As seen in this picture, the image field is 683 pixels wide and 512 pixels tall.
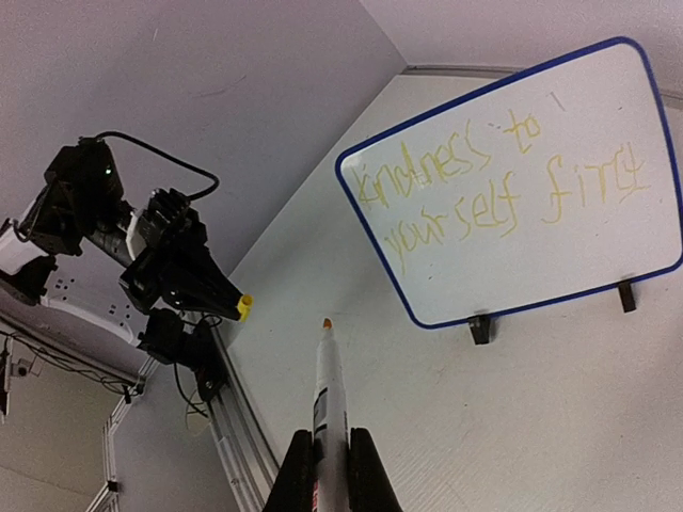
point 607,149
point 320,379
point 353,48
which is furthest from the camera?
point 353,48

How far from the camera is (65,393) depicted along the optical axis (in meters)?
1.170

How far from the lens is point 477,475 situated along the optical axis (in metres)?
0.293

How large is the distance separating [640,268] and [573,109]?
15.6cm

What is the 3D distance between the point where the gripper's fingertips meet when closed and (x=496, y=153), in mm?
258

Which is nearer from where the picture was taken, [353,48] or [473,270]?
[473,270]

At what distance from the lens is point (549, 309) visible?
332 mm

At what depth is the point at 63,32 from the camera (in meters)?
0.466

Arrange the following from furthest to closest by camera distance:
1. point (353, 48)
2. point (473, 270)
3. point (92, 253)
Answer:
point (353, 48)
point (92, 253)
point (473, 270)

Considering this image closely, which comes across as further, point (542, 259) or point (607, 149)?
point (542, 259)

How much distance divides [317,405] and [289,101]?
752 millimetres

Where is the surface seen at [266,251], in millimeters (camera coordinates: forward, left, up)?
(762, 143, 12)

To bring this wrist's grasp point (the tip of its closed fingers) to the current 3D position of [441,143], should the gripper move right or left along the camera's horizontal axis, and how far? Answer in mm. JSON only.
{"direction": "right", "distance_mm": 87}

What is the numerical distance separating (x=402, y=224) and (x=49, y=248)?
1.249 feet

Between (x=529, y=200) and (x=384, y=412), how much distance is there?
280 mm

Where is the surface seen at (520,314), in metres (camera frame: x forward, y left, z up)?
(0.352, -0.196, -0.060)

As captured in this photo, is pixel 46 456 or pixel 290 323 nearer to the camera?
pixel 290 323

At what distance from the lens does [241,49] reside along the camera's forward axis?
0.651 meters

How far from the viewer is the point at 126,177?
641 mm

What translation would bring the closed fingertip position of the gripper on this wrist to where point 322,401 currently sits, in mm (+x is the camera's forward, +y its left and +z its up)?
(9, 6, 9)

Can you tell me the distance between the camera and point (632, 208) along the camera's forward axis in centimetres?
23.5

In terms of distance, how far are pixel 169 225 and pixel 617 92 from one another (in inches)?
13.75

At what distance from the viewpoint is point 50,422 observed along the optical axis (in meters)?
1.158

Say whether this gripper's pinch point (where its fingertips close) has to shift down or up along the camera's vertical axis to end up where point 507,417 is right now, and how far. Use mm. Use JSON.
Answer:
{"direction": "down", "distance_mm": 104}

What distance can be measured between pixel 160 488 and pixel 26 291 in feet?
1.487

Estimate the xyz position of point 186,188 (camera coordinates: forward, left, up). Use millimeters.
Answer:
(710, 306, 142)

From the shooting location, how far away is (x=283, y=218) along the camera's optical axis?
788 millimetres
